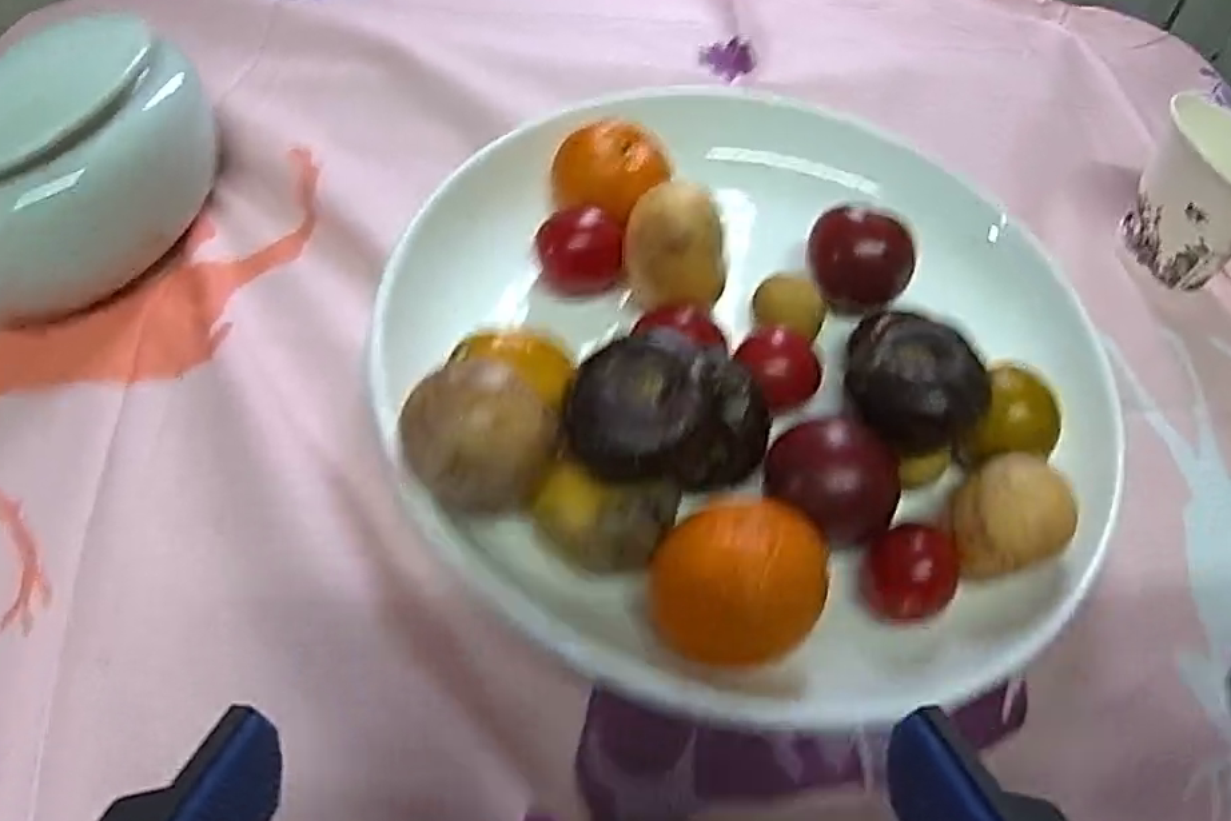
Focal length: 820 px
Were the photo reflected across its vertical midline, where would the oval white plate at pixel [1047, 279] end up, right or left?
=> left
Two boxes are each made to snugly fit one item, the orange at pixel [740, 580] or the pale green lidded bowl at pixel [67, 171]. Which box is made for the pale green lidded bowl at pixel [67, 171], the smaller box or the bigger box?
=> the bigger box
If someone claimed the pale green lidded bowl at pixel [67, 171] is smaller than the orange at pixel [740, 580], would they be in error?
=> yes
